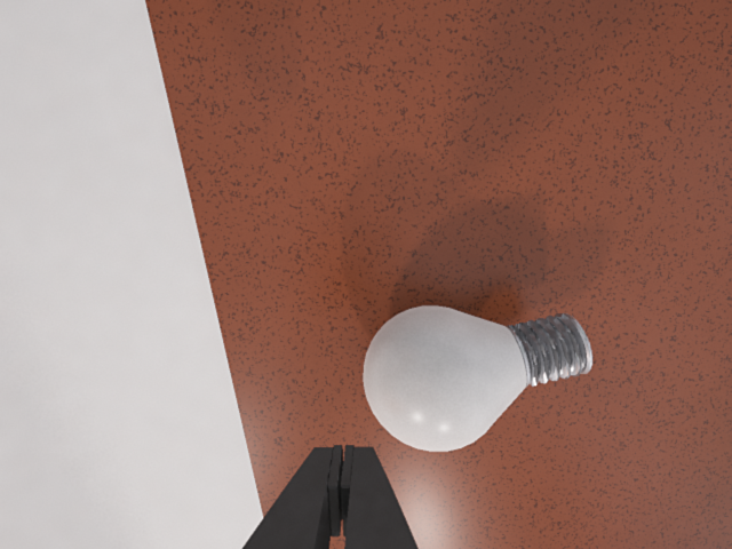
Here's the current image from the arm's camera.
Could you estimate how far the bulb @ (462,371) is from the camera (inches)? The depth is 5.0 in.
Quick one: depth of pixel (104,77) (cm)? Approximately 15.4 cm.
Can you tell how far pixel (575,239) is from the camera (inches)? Somewhere near 6.8 in.
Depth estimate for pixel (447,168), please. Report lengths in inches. It's roughly 6.5 in from the lens.
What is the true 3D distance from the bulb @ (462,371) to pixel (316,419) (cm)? roughly 9.3 cm
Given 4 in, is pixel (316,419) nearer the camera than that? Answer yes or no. no
